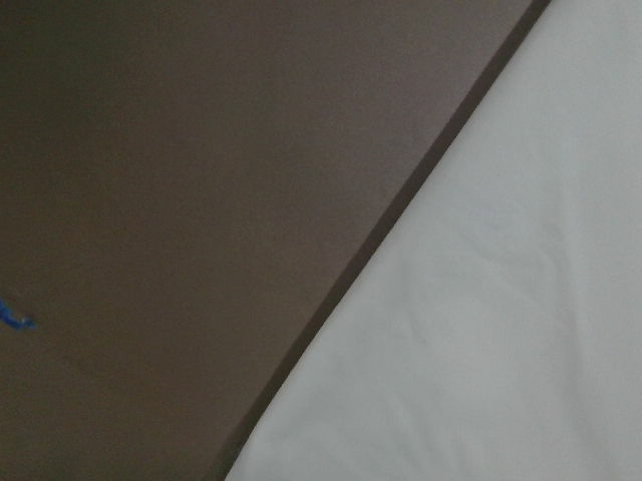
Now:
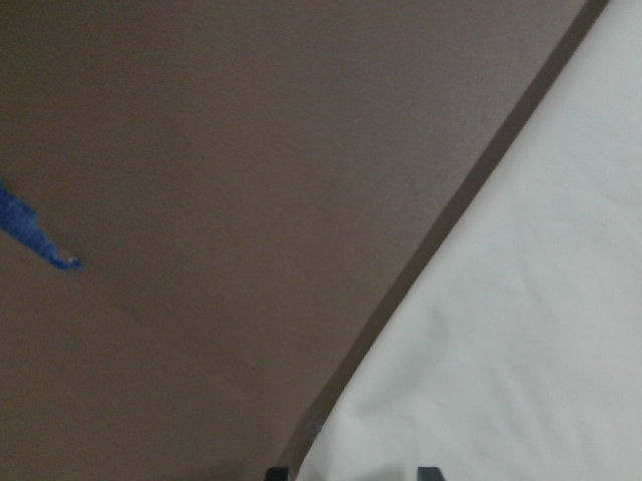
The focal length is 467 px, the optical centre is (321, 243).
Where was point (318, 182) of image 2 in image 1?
[237, 250]
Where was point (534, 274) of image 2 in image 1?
[420, 320]
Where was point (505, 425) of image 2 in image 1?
[394, 445]
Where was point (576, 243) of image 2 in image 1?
[455, 294]
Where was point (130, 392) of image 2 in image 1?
[75, 428]
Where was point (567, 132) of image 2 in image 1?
[448, 204]
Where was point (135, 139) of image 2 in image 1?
[80, 219]
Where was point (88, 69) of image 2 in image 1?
[39, 162]
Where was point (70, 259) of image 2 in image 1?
[23, 319]
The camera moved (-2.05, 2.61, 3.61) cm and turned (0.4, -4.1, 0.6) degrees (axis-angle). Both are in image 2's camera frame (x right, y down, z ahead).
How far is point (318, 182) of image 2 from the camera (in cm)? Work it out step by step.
In image 1: (237, 250)
Lens distortion: small
With the camera's turn undone = (237, 250) rotated by (-0.4, 4.1, -0.6) degrees = (271, 254)
Shift in y = 254 - 182 = 72 px
Pixels from centre = 254 - 243 = 11 px
Depth = (focal length × move down - pixels from centre × move ahead) / shift = (467 × 2.61 - 11 × 3.61) / 72 = (1218.87 - 39.71) / 72 = 1179.16 / 72 = 16.4 cm
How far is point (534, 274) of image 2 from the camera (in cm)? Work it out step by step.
In image 1: (420, 320)
Lens distortion: small
With the camera's turn undone = (420, 320) rotated by (-0.4, 4.1, -0.6) degrees = (457, 324)
Shift in x = 457 - 534 = -77 px
Pixels from centre = 457 - 321 = 136 px
Depth = (focal length × move right - pixels from centre × move ahead) / shift = (467 × (-2.05) - 136 × 3.61) / (-77) = (-957.35 - 490.96) / (-77) = -1448.31 / (-77) = 18.8 cm
